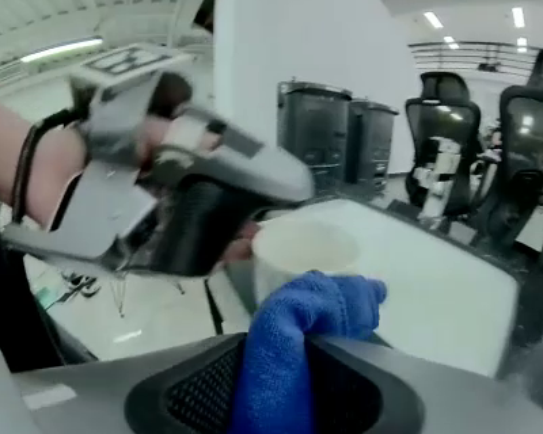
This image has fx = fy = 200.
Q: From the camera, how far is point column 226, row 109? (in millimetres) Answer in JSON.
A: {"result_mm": 942}
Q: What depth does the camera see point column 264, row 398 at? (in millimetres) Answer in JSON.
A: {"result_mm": 71}
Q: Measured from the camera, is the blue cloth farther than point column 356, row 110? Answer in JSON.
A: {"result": false}
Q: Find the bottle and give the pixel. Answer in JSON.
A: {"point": null}
